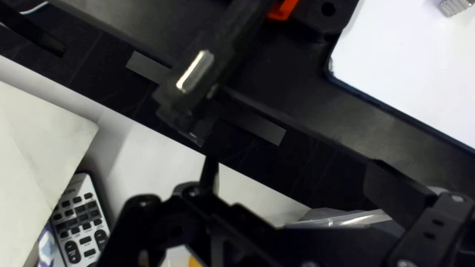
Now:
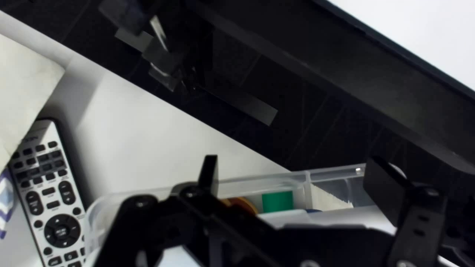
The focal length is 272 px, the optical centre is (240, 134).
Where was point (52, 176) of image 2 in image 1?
[89, 226]
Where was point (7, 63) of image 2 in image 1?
[48, 125]
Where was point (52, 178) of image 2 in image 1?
[88, 227]
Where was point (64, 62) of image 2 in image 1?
[95, 118]
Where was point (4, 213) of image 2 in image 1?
[47, 264]
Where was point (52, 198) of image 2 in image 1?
[88, 247]
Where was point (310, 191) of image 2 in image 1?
hidden
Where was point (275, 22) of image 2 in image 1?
[298, 100]
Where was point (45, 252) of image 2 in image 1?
out of view
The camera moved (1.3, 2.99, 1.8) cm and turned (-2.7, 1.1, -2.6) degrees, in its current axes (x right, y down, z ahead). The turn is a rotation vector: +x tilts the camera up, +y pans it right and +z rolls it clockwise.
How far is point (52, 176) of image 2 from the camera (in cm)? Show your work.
Same point in image 1: (89, 226)
Lens distortion: small
Corrected for the turn = (89, 226) rotated by (2.7, -1.1, 2.6) degrees = (81, 206)
Disparity in y = 206 − 176 = 30 px
Pixels from centre = 206 − 134 = 72 px
Depth = (focal length × move down − pixels from centre × move ahead) ÷ disparity = (272 × 2.99 − 72 × 1.8) ÷ 30 = (813.28 − 129.6) ÷ 30 = 683.68 ÷ 30 = 22.8 cm
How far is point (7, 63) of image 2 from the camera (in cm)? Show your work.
Same point in image 1: (48, 125)
Lens distortion: small
Corrected for the turn = (48, 125) rotated by (2.7, -1.1, 2.6) degrees = (40, 103)
Disparity in y = 103 − 63 = 40 px
Pixels from centre = 103 − 134 = -31 px
Depth = (focal length × move down − pixels from centre × move ahead) ÷ disparity = (272 × 2.99 − (-31) × 1.8) ÷ 40 = (813.28 − (-55.8)) ÷ 40 = 869.08 ÷ 40 = 21.7 cm
